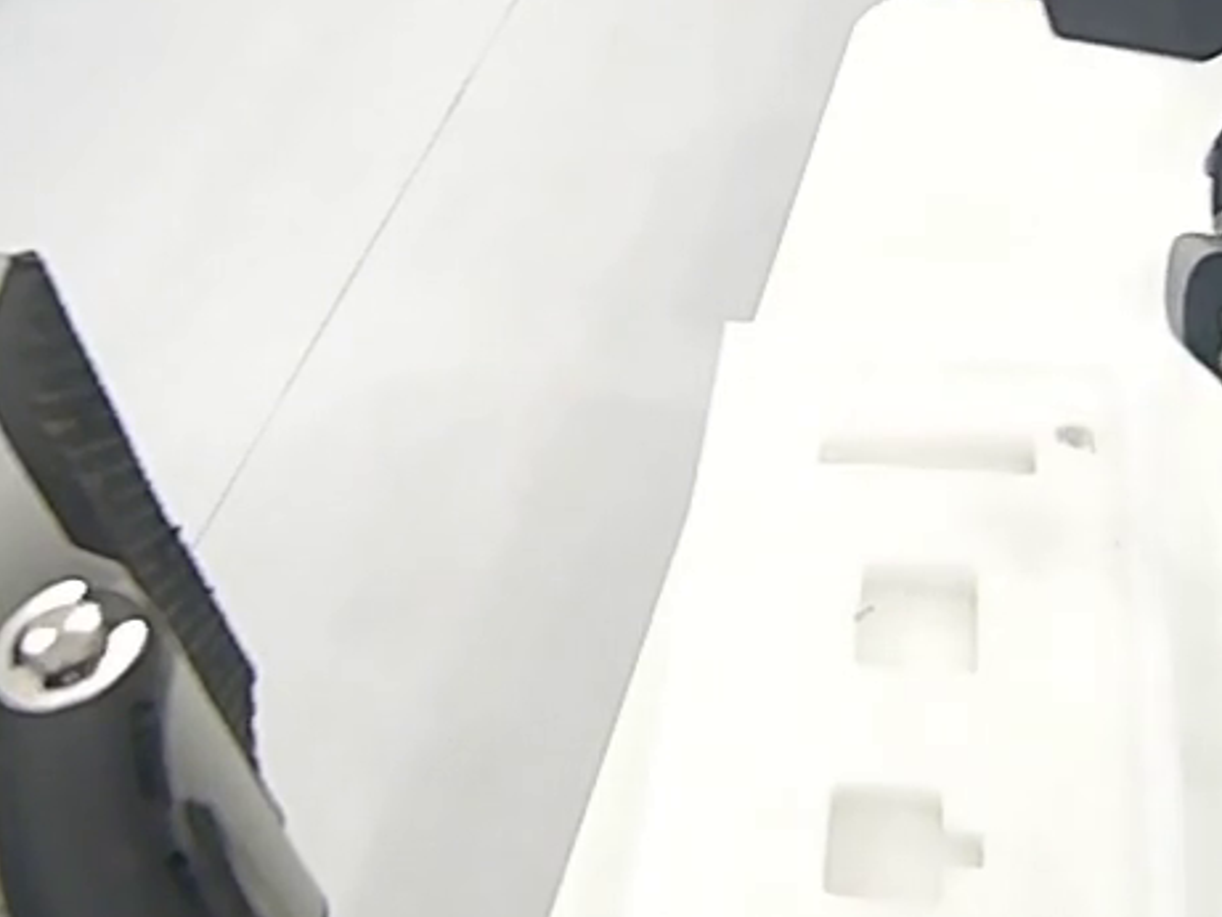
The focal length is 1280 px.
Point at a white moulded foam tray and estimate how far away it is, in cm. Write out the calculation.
Position in the image: (915, 759)
Edge pixels: (663, 670), (1175, 735)
Apparent span = √((1175 - 663)² + (735 - 670)²) = 516 px
Actual span ≈ 20.0 cm
Depth = focal length · actual span / apparent span = 1280 · 20.0 / 516 = 49.6 cm
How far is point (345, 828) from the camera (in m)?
1.100
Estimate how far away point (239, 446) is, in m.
1.381
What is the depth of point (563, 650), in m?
1.191
